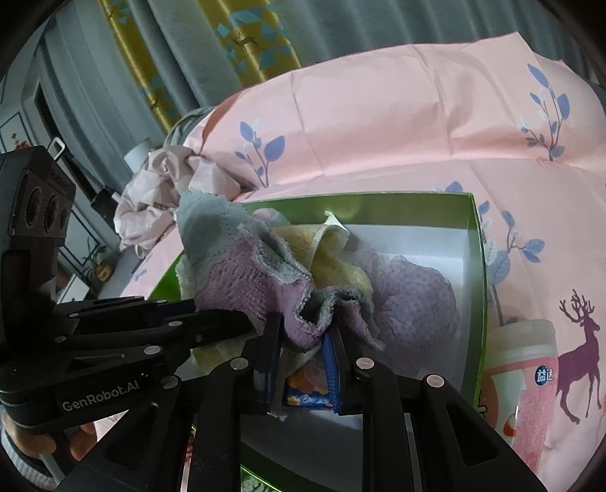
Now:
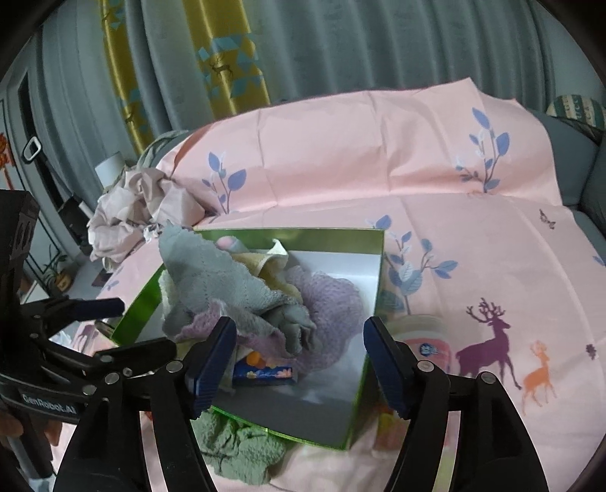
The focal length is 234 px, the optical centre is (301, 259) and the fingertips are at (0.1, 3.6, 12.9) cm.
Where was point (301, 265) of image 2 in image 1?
[368, 244]
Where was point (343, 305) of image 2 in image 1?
[428, 301]
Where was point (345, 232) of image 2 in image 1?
[421, 198]
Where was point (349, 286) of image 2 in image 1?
[438, 276]
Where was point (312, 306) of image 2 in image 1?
[385, 302]
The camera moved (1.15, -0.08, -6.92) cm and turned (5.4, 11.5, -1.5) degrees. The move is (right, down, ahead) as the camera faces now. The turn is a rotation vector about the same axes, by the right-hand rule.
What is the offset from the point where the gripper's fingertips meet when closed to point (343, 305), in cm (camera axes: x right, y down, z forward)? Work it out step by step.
Match in image 1: (428, 301)
Lens distortion: too large to triangulate
Depth by eye ≈ 20.5 cm
Right of the camera = (x − centre x) × depth / focal length = (343 − 301) × 20.5 / 234 = 3.7 cm
Down from the camera = (y − centre y) × depth / focal length = (305 − 259) × 20.5 / 234 = 4.0 cm
From the fingertips = (right, down, depth) − fingertips = (3.7, 4.0, 20.5) − (0.1, 3.6, 12.9) = (3.6, 0.4, 7.6) cm
Would the fingertips close on that exact spot? no
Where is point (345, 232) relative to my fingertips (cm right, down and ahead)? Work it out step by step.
Match in image 1: (421, 198)
Lens distortion: too large to triangulate
Depth by eye ≈ 24.2 cm
Right of the camera = (x − centre x) × depth / focal length = (345 − 301) × 24.2 / 234 = 4.6 cm
Down from the camera = (y − centre y) × depth / focal length = (232 − 259) × 24.2 / 234 = -2.8 cm
From the fingertips = (right, down, depth) − fingertips = (4.6, -2.8, 24.2) − (0.1, 3.6, 12.9) = (4.5, -6.4, 11.3) cm
Would the fingertips close on that exact spot? no
